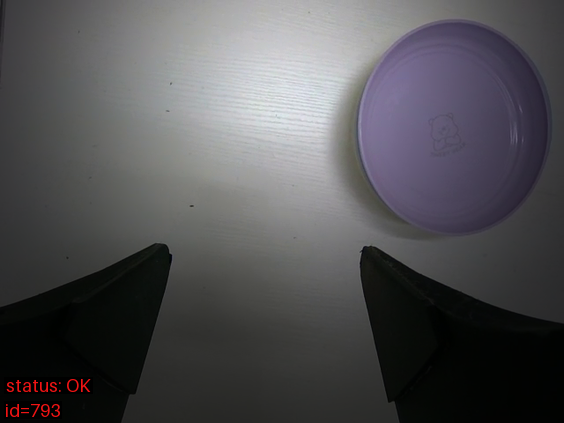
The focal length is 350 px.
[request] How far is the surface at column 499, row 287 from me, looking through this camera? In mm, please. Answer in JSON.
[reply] {"estimate_mm": 384}
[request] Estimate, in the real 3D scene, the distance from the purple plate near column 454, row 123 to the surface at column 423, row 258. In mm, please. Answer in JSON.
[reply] {"estimate_mm": 143}
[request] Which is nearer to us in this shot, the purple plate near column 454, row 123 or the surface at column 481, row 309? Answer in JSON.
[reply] {"estimate": "surface at column 481, row 309"}
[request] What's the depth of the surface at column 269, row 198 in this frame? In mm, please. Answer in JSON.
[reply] {"estimate_mm": 355}
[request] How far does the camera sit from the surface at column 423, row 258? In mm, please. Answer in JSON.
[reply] {"estimate_mm": 374}
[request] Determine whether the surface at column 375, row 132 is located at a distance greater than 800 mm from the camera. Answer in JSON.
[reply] {"estimate": false}
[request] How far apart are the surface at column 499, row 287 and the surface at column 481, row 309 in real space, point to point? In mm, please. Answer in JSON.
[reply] {"estimate_mm": 373}
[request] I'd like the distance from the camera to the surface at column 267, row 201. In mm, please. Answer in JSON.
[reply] {"estimate_mm": 355}
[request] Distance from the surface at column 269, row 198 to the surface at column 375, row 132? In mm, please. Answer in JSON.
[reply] {"estimate_mm": 123}
